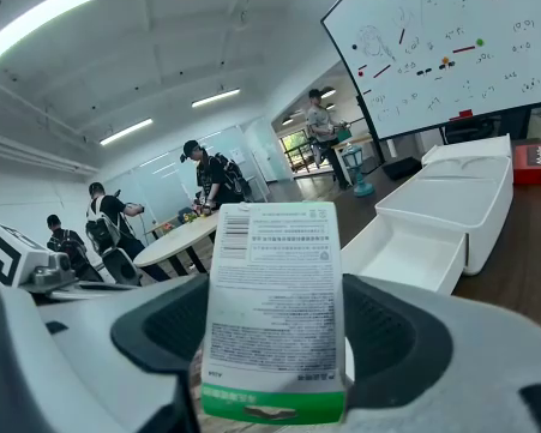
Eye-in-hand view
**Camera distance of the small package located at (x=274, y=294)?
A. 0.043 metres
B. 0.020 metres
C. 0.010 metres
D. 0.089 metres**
D.

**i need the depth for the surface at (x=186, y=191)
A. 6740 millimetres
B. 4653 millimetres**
B.

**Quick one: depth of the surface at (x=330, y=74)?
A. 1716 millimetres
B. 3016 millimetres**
B.

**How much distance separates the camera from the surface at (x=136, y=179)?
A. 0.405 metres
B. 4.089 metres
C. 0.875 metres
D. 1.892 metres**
B.

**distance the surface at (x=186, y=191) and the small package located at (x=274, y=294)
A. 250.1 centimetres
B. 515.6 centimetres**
B.

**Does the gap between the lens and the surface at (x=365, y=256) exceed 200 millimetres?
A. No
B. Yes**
B.

